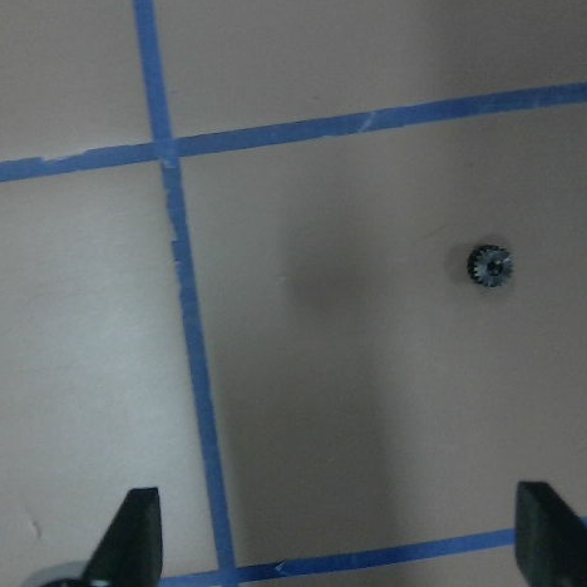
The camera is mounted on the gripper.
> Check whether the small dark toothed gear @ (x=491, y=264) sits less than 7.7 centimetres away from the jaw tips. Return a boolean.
false
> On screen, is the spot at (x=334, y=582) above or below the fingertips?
below
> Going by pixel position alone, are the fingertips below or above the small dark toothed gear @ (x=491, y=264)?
below
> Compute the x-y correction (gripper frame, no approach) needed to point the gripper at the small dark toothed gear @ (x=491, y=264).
right 9.2 centimetres, up 5.3 centimetres
